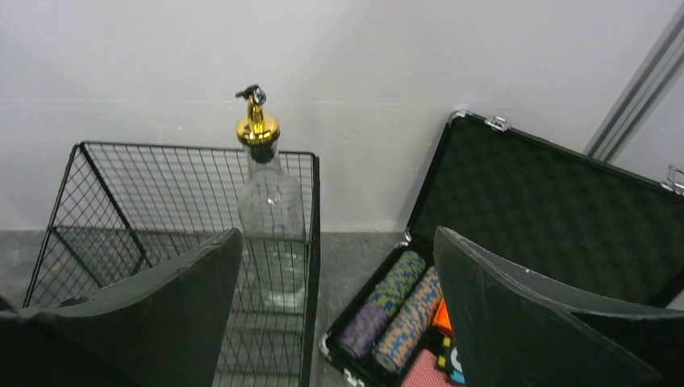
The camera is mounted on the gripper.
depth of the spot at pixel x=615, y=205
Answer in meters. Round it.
0.38 m.
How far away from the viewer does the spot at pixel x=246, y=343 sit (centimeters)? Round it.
45 cm.
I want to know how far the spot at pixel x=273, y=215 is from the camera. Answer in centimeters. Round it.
32 cm.
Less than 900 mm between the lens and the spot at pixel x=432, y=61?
Yes.
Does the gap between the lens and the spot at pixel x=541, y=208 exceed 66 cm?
No.
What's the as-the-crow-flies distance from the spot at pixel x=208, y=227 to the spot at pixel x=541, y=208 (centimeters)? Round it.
50 cm.
